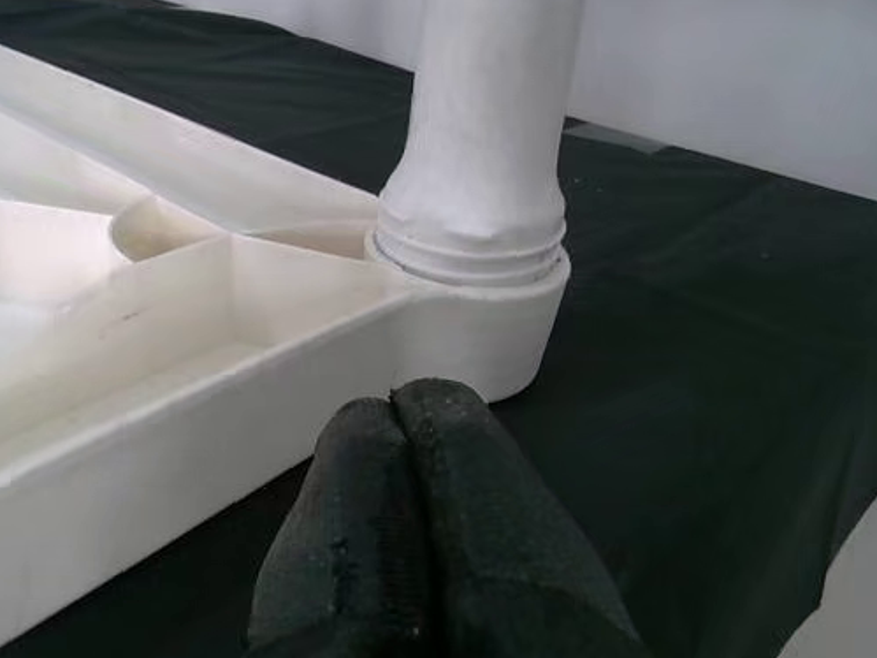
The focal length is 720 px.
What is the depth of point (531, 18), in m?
0.17
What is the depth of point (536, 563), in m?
0.06
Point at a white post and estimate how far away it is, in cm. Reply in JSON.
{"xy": [471, 210], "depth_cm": 18.8}
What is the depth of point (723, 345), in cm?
25.6
